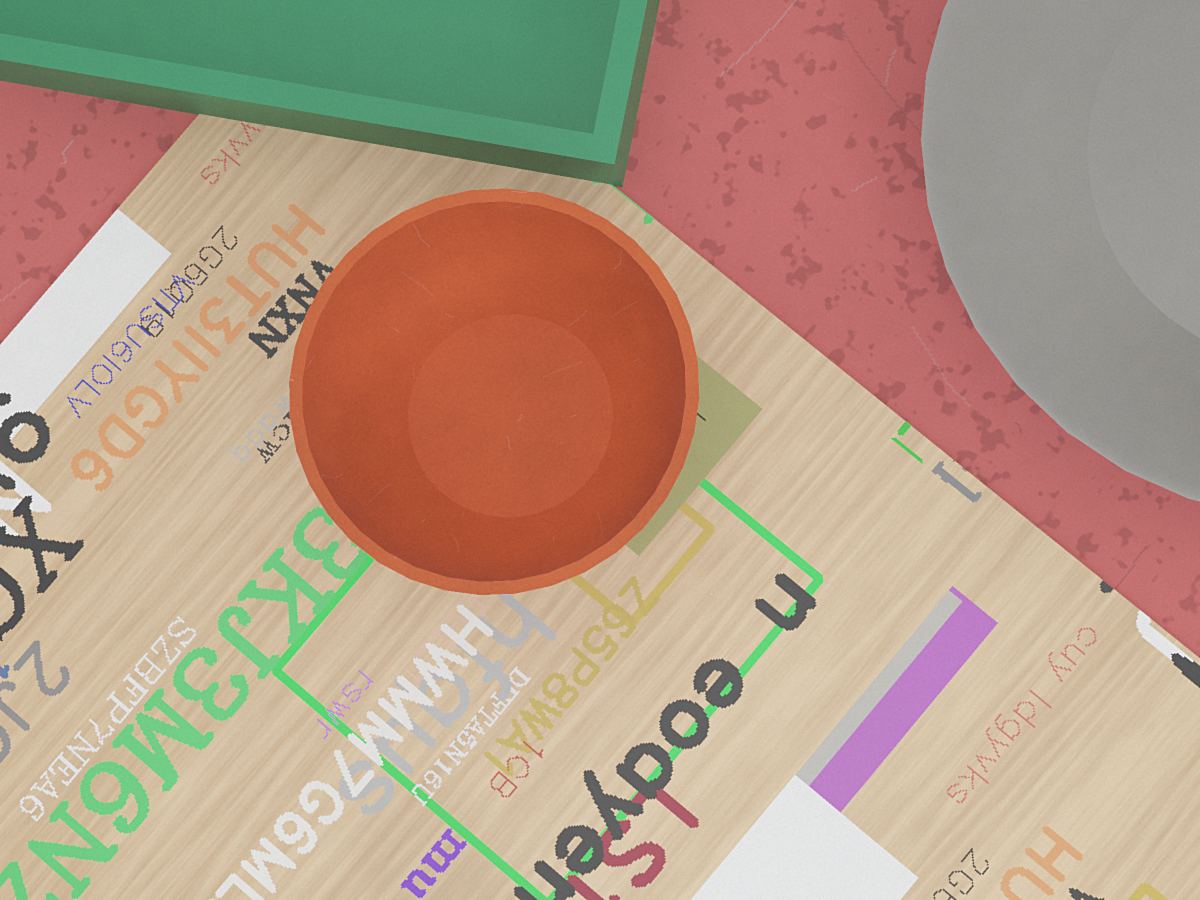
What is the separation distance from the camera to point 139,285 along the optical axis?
811mm

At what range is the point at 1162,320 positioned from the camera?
2.570 ft

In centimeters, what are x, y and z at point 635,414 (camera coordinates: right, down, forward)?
(0.8, -0.8, 78.6)

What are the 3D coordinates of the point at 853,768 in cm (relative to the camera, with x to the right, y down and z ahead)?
(5.8, 7.3, 77.7)

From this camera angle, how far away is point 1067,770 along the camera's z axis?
30.40 inches

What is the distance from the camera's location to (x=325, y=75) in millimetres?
813

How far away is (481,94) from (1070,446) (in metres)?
0.16

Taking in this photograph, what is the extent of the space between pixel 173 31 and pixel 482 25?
75mm

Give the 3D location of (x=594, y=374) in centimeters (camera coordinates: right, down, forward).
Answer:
(-0.1, -1.8, 79.3)

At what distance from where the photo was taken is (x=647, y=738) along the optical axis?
78.2 centimetres

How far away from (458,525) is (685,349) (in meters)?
0.07

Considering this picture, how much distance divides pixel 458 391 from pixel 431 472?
2.0cm

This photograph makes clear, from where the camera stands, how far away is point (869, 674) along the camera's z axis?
30.70 inches

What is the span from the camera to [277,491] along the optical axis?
2.623 feet

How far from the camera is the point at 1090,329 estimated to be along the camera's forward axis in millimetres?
778

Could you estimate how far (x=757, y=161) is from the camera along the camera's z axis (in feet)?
2.63

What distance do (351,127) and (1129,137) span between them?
182 millimetres

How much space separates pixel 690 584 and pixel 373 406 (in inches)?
3.33
